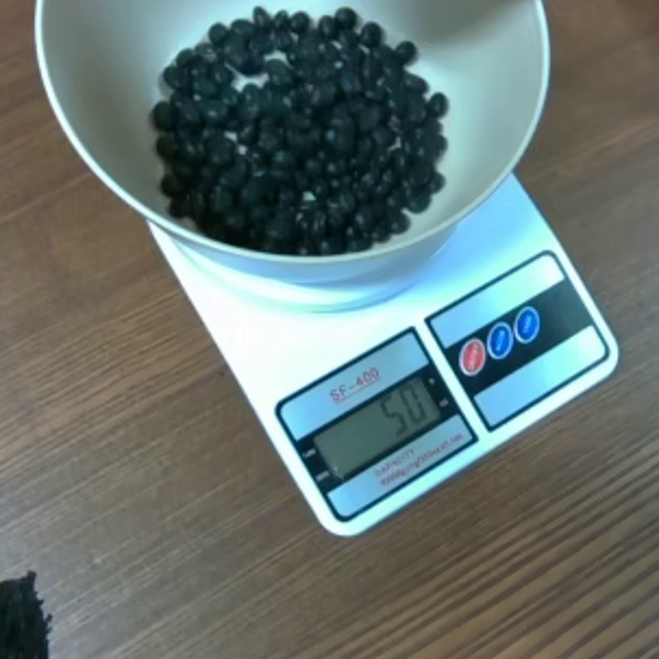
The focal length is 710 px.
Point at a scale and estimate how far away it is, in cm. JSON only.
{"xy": [399, 381], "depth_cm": 29.4}
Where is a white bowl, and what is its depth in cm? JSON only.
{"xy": [114, 25], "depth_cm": 25.5}
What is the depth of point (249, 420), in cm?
30.4
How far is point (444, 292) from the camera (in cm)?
30.3
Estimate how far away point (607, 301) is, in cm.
33.8
